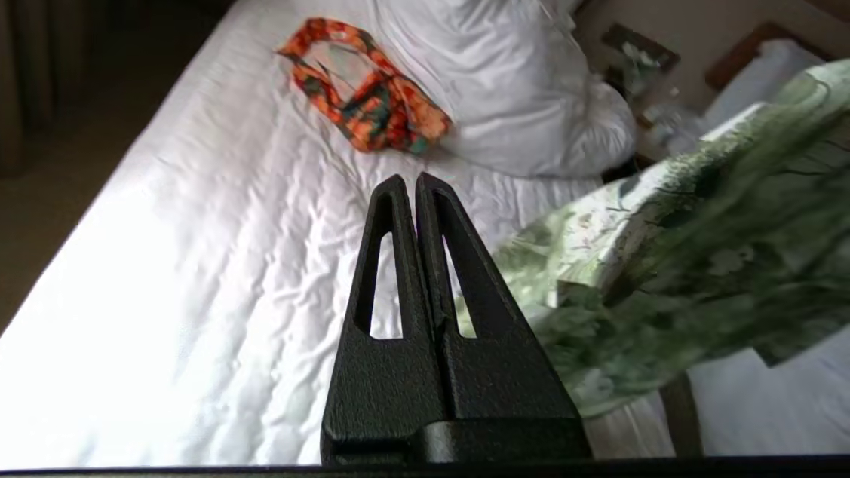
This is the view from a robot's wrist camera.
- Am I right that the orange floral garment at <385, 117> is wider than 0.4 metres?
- No.
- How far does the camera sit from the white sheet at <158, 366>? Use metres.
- Roughly 0.667 metres.
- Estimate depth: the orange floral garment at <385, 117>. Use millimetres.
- Roughly 1101 millimetres.
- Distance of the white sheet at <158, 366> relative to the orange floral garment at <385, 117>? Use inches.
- Roughly 27.4 inches.
